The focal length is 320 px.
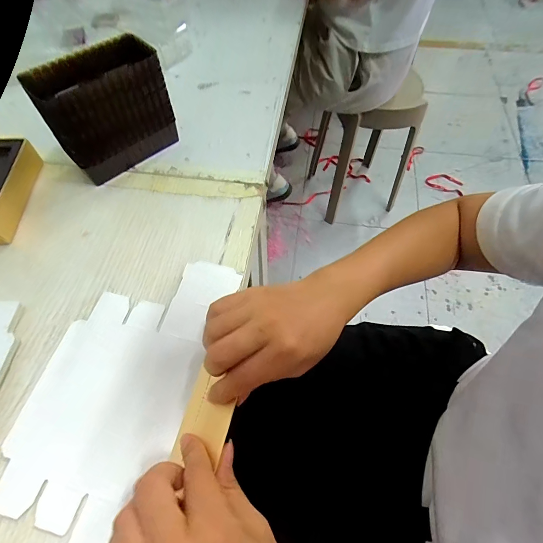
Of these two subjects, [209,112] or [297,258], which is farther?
[297,258]

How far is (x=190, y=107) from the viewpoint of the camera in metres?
0.468

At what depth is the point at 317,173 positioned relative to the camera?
1361 millimetres

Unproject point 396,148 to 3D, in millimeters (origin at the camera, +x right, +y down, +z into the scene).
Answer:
(537, -528, 1390)

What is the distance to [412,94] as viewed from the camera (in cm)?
85.8

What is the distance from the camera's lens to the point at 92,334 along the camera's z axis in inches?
10.36

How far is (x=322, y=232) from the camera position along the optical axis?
1.223m

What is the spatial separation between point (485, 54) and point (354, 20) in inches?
64.75

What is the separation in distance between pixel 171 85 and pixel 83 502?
48.4 centimetres

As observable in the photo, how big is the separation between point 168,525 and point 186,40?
574mm

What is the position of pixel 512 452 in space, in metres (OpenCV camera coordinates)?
(0.167, 0.126, 0.225)

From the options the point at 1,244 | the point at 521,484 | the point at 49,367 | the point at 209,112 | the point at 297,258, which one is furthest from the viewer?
the point at 297,258

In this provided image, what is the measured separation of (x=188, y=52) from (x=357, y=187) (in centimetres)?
97.1

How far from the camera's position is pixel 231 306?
0.735 ft

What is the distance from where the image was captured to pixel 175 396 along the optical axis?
0.241 metres

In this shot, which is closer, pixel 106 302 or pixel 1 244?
pixel 106 302

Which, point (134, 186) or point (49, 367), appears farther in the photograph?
point (134, 186)

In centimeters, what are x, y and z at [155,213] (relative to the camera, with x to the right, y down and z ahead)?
(-11.7, -5.8, 32.7)

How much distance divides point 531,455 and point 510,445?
1.6 centimetres

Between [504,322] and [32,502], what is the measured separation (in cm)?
116.9

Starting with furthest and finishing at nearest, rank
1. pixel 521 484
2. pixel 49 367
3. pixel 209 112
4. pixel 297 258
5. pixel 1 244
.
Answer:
pixel 297 258 → pixel 209 112 → pixel 1 244 → pixel 49 367 → pixel 521 484

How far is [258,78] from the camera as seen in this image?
459mm

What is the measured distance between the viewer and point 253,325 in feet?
0.686
